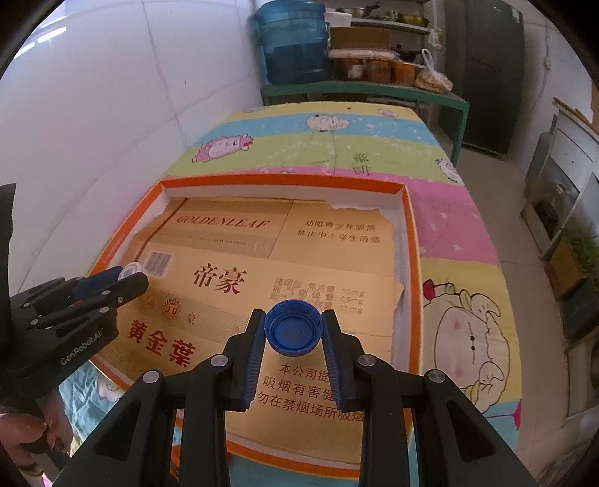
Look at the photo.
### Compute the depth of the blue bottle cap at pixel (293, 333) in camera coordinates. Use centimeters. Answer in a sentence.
The blue bottle cap at pixel (293, 333) sits about 11.8 centimetres away.

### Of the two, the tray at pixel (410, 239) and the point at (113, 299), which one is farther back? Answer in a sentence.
It's the tray at pixel (410, 239).

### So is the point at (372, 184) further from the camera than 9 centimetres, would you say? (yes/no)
Yes

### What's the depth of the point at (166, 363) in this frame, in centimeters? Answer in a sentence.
It's 14.5 centimetres away.

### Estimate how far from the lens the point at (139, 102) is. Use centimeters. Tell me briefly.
27.1 centimetres.

